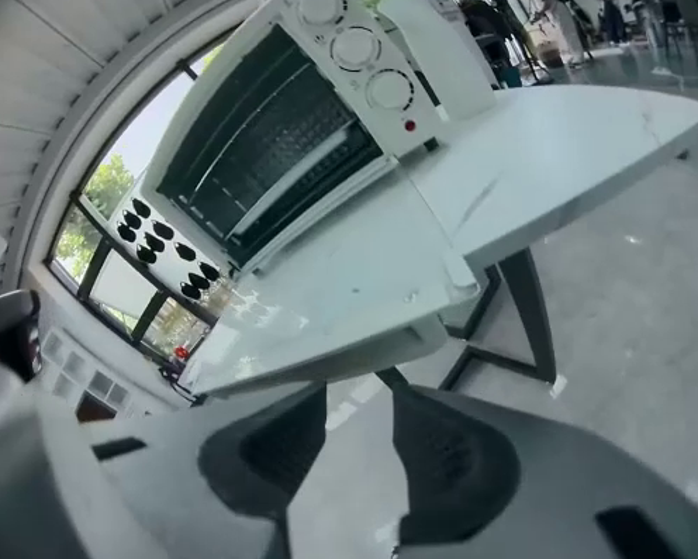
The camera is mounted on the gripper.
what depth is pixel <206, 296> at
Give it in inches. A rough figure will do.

I'd estimate 82 inches.

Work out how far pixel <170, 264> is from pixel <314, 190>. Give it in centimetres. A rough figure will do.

Estimated: 235 centimetres.

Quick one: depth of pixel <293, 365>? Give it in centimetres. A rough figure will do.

I'd estimate 13 centimetres.

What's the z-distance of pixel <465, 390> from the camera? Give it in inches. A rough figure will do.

Depth: 26 inches.

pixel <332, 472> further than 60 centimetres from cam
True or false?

True

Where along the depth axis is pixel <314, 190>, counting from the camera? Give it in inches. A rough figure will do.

I'd estimate 13 inches.

